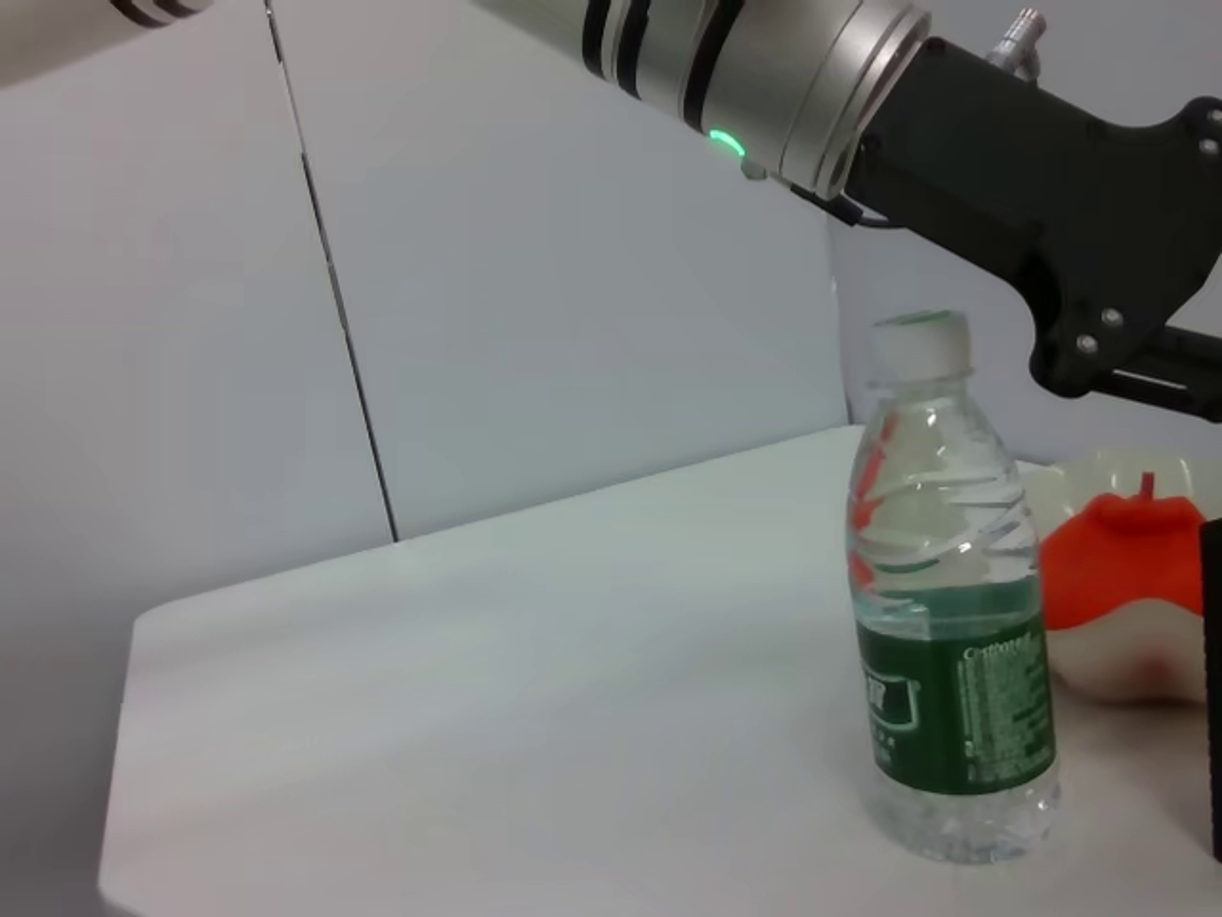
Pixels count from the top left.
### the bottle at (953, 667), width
59 mm

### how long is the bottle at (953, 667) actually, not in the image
181 mm

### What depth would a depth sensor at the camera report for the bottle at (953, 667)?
369 mm

